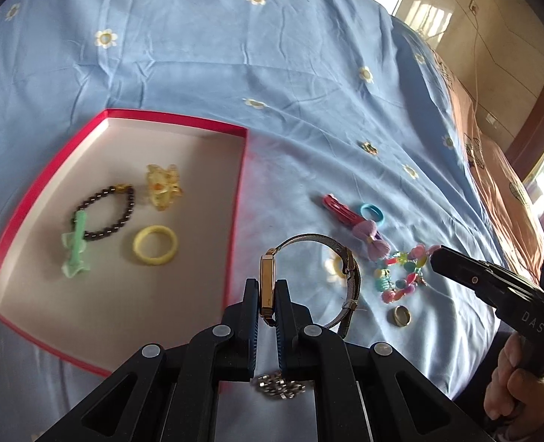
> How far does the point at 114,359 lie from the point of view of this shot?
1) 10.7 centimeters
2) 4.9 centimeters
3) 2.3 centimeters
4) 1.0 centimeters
1) 10.7 centimeters
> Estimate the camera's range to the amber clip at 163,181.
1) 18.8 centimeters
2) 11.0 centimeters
1) 18.8 centimeters
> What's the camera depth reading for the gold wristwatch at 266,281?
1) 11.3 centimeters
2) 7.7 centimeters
1) 11.3 centimeters
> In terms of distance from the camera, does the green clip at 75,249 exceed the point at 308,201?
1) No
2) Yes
1) No
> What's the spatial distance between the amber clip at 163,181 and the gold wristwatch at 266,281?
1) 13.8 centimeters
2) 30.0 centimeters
1) 13.8 centimeters
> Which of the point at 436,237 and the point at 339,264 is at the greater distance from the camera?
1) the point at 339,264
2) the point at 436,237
2) the point at 436,237
